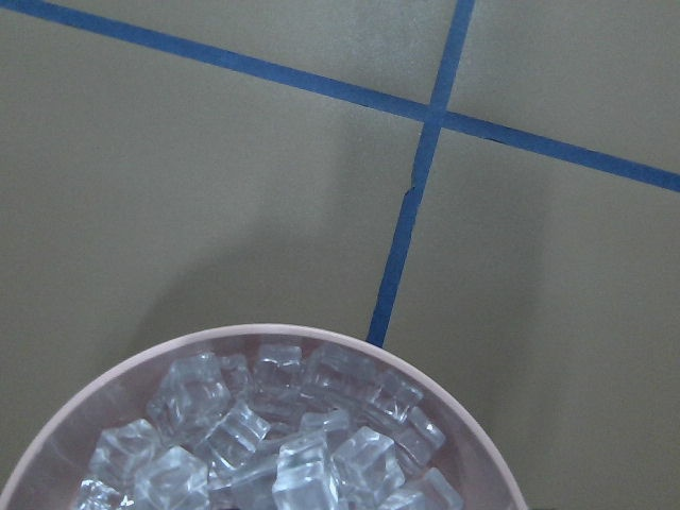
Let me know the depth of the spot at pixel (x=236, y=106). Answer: I'd estimate 277 mm.
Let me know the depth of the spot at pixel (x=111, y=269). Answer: I'd estimate 273 mm.
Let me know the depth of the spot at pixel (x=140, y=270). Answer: I'd estimate 273 mm.
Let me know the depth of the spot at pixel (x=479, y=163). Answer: I'd estimate 279 mm.
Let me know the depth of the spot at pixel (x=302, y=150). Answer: I'd estimate 277 mm.
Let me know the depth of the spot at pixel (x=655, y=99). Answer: I'd estimate 282 mm.
